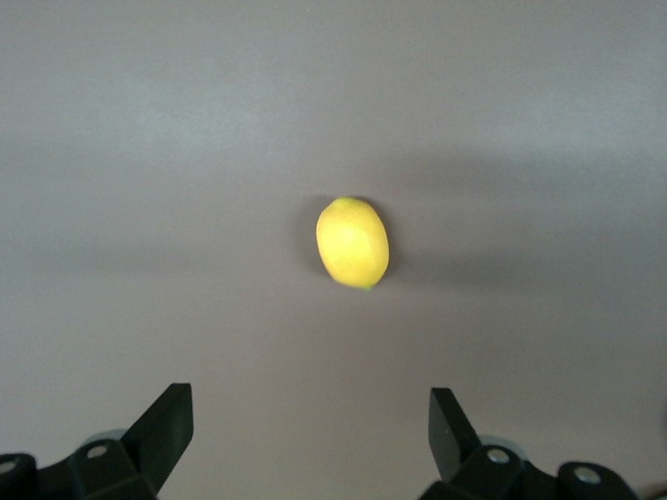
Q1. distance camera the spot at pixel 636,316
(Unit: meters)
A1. 0.412 m

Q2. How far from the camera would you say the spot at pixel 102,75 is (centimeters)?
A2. 36.7 cm

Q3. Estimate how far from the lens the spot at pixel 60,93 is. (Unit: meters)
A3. 0.372 m

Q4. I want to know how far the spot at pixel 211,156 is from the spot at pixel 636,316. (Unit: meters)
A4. 0.457 m

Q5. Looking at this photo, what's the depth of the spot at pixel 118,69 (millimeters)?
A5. 365 mm

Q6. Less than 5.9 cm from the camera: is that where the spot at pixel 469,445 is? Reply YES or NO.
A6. NO

